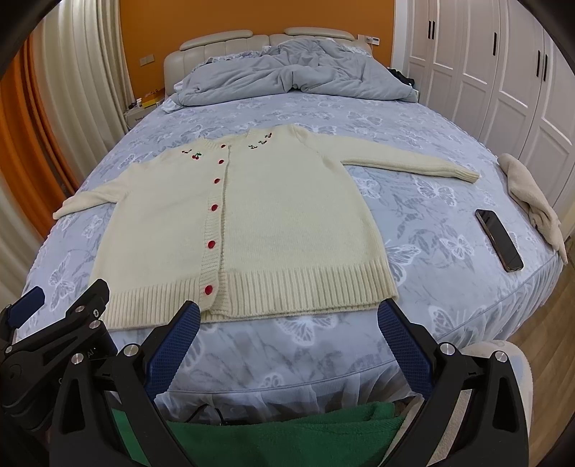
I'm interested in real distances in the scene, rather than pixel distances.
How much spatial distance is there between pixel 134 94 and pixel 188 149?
207.3cm

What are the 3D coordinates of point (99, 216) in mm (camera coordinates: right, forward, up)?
(-450, 390, 64)

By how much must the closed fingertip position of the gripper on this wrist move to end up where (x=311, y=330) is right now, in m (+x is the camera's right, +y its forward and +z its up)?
(0.025, 0.114, -0.064)

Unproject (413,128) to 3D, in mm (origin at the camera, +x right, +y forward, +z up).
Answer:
(479, 671, 437)

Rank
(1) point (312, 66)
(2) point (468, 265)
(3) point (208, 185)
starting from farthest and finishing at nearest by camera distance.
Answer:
(1) point (312, 66)
(3) point (208, 185)
(2) point (468, 265)

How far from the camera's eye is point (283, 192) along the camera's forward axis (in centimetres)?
38.7

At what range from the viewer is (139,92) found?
4.923ft

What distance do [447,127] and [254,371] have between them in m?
1.178

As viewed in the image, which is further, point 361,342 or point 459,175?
point 459,175

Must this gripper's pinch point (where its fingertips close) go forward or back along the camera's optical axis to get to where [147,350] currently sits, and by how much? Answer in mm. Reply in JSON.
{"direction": "back", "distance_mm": 61}

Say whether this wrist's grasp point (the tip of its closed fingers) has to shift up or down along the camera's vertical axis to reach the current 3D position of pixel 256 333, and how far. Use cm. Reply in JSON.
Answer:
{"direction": "down", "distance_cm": 6.8}

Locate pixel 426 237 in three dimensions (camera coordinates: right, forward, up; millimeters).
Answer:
(232, 324, 9)

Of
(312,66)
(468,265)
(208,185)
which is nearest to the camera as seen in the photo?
(468,265)

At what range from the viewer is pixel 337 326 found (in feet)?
0.801

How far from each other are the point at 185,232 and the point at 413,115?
106.4 cm

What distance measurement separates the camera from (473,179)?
43.7 centimetres

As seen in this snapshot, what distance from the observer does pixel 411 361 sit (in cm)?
7.4

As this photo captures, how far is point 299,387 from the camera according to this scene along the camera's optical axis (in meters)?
0.213

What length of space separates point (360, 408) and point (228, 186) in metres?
0.402

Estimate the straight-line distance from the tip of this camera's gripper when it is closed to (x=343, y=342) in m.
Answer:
0.144

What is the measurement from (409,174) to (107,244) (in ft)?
2.137

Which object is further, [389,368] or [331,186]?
[331,186]

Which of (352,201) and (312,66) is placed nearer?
(352,201)

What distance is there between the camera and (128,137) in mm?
760

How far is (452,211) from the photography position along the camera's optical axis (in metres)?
0.368

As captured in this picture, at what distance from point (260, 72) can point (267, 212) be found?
112.9 centimetres

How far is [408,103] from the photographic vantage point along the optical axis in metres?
0.961
